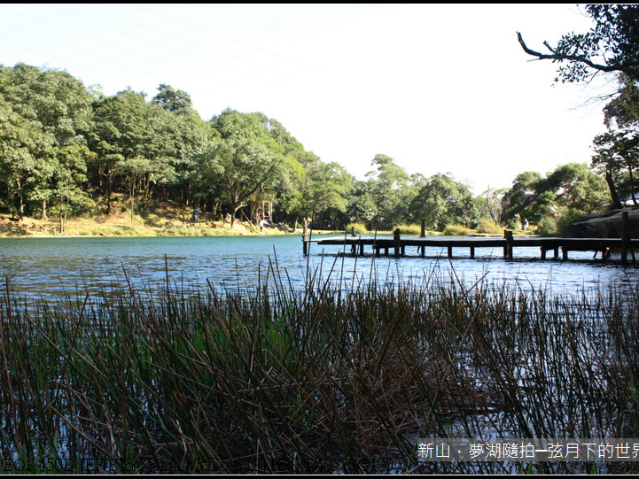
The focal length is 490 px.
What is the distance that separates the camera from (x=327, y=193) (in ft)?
129

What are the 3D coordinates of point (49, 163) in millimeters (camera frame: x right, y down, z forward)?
(-14491, -4087, 26064)

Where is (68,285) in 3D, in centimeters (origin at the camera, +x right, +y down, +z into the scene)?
(-406, 75, 788)

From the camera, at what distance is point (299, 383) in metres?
1.82

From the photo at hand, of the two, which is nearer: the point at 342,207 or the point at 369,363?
the point at 369,363

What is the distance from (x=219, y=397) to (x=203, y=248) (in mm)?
17829

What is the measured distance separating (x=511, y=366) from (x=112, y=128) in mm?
32335

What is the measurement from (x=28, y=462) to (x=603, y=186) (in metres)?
28.7

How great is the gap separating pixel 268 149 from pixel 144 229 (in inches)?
432

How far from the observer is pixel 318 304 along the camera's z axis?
1.97 m

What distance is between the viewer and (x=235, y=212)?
3657cm

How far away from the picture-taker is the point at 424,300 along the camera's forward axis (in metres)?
3.81

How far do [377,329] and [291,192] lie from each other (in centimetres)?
3577

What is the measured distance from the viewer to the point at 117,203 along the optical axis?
111 feet

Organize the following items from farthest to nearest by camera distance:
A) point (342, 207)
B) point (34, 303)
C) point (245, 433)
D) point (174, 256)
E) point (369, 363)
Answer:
point (342, 207) > point (174, 256) > point (34, 303) > point (369, 363) > point (245, 433)

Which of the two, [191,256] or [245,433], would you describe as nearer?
[245,433]

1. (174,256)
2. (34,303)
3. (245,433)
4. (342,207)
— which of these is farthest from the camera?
(342,207)

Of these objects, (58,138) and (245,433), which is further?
(58,138)

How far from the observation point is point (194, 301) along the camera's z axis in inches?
112

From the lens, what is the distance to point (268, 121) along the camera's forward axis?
56366 millimetres

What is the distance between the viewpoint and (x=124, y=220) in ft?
107

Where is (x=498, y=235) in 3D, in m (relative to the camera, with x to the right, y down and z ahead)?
(9.40, -0.19, 26.19)

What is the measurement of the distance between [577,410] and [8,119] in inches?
1043
